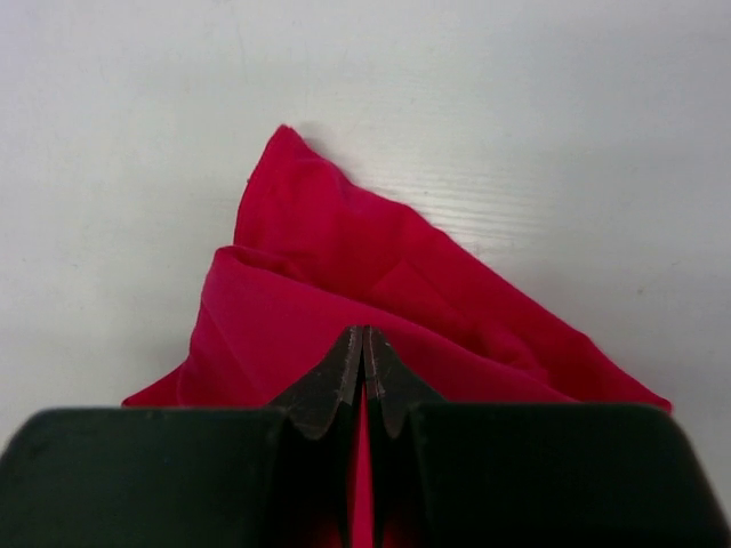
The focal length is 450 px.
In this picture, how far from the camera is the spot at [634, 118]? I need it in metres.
0.196
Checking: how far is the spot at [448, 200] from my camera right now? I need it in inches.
8.5
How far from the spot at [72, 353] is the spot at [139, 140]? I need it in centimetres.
13.8
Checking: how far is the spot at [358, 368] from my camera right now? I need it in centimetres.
10.5
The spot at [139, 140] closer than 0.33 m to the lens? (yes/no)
yes
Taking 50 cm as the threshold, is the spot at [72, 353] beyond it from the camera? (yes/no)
no
